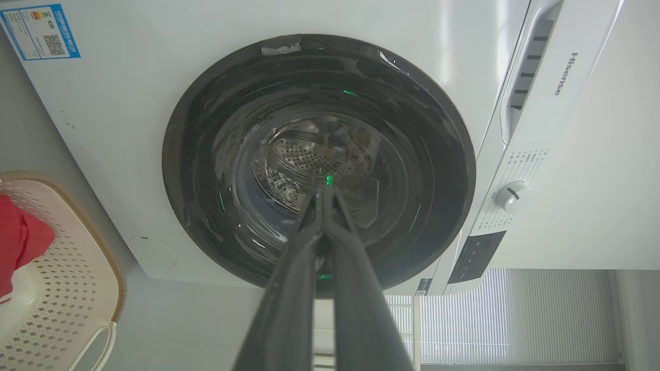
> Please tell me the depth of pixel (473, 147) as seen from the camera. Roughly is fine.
Its depth is about 36 centimetres.
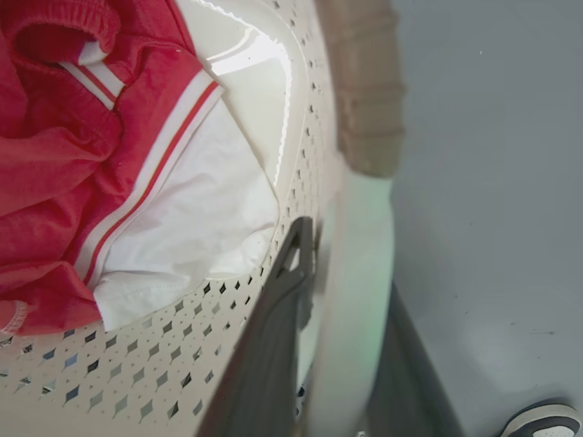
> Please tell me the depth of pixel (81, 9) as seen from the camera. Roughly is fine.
Its depth is about 19 centimetres.
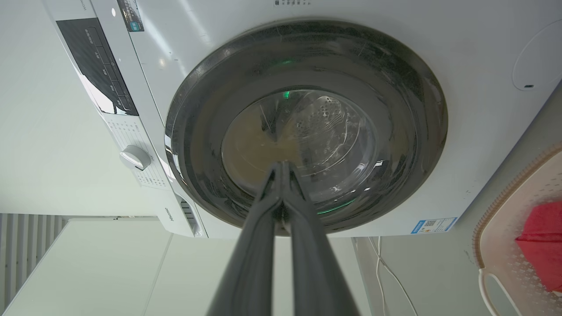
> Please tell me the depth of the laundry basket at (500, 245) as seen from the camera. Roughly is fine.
Its depth is about 40 centimetres.
